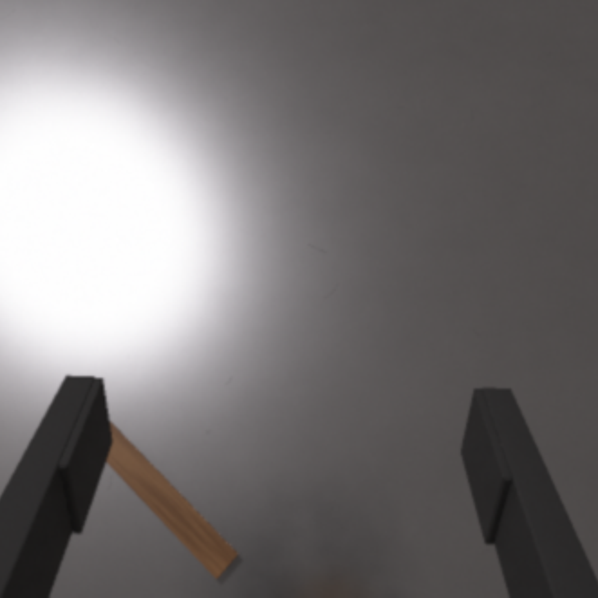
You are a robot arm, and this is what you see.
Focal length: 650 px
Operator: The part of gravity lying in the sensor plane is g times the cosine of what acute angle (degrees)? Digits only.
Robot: 70
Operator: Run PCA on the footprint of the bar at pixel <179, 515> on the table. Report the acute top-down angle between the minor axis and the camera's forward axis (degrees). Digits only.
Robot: 42
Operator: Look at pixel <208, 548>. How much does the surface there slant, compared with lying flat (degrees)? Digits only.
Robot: 0
